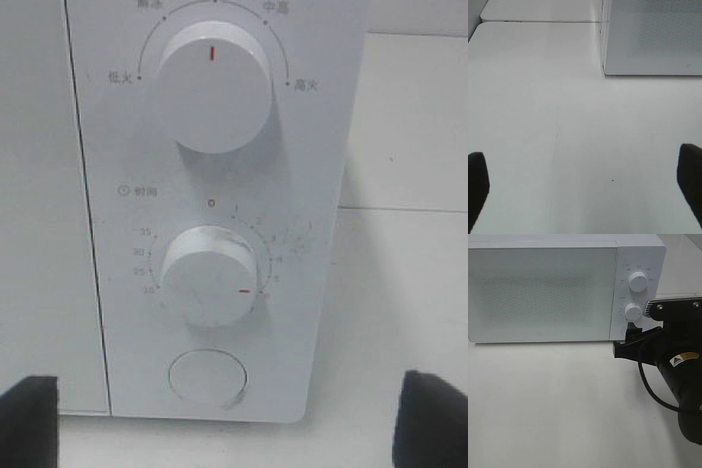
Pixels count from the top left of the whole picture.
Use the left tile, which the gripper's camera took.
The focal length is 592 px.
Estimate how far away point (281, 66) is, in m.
0.190
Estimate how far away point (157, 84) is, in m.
0.178
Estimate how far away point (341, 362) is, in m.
0.346
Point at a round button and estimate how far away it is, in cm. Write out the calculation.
Location: (207, 378)
Endpoints: (169, 378), (246, 378)
Apparent size = 246 - 169 = 77 px
Real size: about 3.5 cm
Distance = focal length * real size / apparent size = 592 * 3.5 / 77 = 26.9 cm
